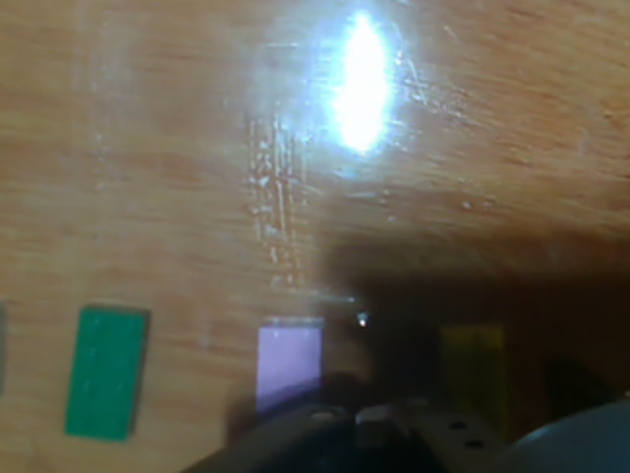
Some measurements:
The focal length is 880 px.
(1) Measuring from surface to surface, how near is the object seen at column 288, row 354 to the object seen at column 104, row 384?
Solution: 1.1 inches
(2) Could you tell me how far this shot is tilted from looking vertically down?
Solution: 3 degrees
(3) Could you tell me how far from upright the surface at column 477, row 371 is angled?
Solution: 89 degrees
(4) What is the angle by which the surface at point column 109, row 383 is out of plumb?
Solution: 89 degrees
